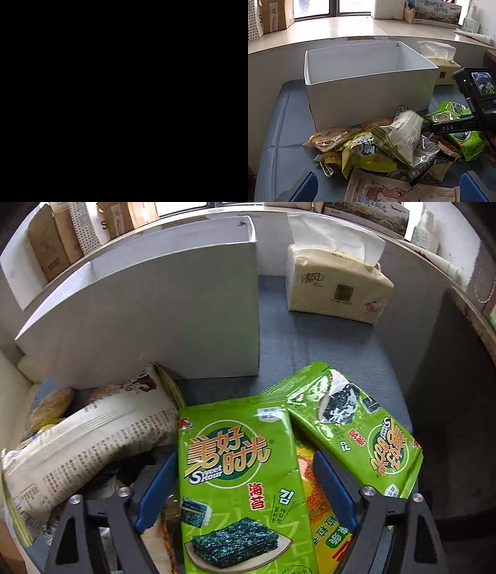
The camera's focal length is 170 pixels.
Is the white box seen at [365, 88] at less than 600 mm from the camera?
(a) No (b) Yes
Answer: (b)
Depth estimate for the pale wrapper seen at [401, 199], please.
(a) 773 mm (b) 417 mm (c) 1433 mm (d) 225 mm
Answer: (d)
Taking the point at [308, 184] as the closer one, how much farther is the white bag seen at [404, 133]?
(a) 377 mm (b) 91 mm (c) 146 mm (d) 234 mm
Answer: (c)
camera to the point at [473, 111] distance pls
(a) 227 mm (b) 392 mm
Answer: (a)
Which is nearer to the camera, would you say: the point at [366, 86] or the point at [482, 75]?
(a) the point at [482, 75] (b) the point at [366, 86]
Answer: (a)
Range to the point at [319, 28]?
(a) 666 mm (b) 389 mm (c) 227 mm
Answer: (a)
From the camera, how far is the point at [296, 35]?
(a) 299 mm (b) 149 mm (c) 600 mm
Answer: (c)
